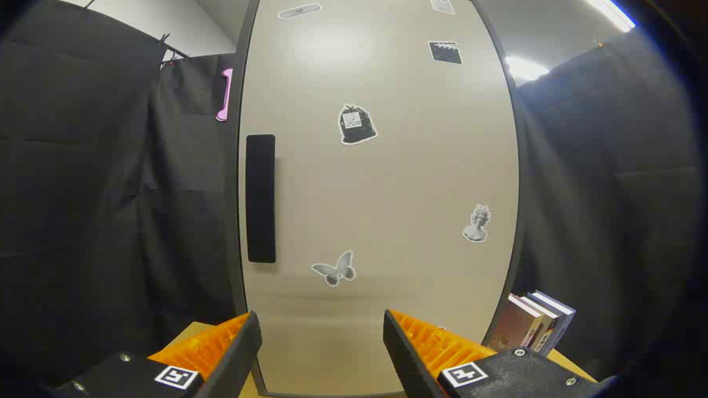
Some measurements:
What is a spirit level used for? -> A spirit level is used to check whether a surface is perfectly horizontal or vertical.
If you measured from the camera, would the spot at pixel 544,217 or the spot at pixel 429,204 be closer? -> spot at pixel 429,204
Looking at this photo, what's the depth of the spot at pixel 362,287 in millimeters? -> 301
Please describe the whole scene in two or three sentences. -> A tall beige door with a black handle and several grey stickers, including a butterfly and a bust, stands in the middle of the view. Dark curtains hang on both sides, with a pink object on the left and a few books at the lower right. Two gripper fingers with orange pads reach in from the bottom.
What's the z-distance of the closed beige sticker-dotted cabinet door at pixel 379,187 from the camera in millimeters? -> 297
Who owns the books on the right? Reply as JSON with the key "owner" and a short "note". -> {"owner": null, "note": "The photo can't show who owns the books."}
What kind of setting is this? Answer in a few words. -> Indoors, in a dark-curtained area
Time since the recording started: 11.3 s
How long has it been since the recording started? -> It has been 11.3 s since the recording started.
